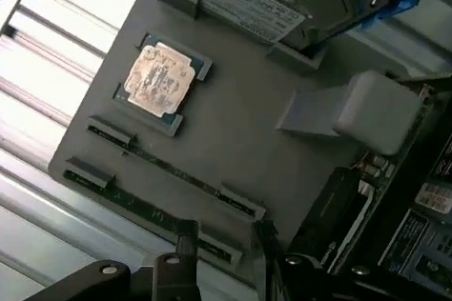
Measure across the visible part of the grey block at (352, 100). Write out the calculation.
Actual size ≈ 2.7 cm
Opposite edges: (344, 135), (360, 73)
Size in the image = √((360 - 344)² + (135 - 73)²) = 64 px
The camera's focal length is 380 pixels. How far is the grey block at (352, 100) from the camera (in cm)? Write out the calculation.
Depth = focal length × actual size / size in the image = 380 × 2.7 / 64 = 16.0 cm
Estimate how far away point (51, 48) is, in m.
0.296
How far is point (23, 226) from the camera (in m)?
0.296
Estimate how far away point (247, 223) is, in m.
0.292
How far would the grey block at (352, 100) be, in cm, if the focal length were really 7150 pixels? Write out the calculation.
Depth = focal length × actual size / size in the image = 7150 × 2.7 / 64 = 301.6 cm
